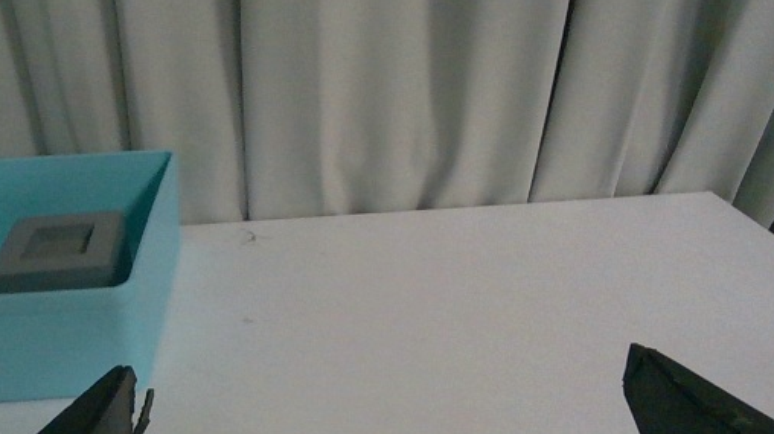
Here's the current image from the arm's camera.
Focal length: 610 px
Operator: How far to the side of the end effector does the square-recess cube seen at (73,250) lie in metres? Round it. Reply in plain English.
Robot: 0.20 m to the left, approximately.
Operator: how much further forward from the gripper tips to the square-recess cube seen at (73,250)
Measure in metres. Round it. Reply in plain English.
Robot: Close to 0.34 m.
